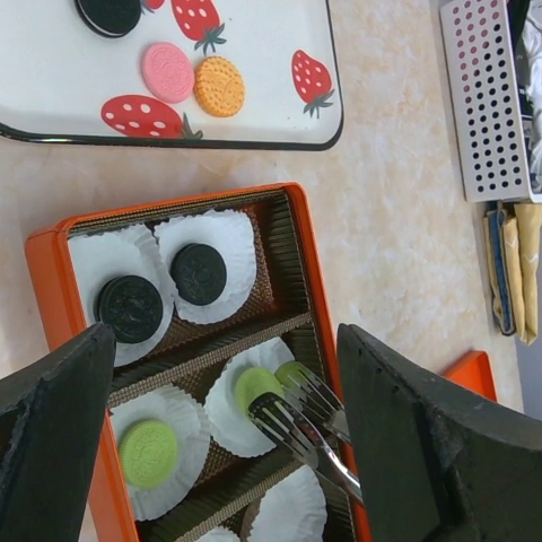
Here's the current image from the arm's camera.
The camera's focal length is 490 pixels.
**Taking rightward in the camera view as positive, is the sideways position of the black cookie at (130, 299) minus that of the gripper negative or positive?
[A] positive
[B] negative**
[B] negative

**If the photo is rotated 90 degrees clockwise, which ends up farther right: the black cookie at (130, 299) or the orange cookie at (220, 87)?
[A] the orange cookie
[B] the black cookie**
[A] the orange cookie

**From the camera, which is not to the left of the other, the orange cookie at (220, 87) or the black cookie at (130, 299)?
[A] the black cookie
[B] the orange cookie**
[B] the orange cookie

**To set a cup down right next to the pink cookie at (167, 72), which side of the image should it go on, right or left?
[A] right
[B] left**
[B] left

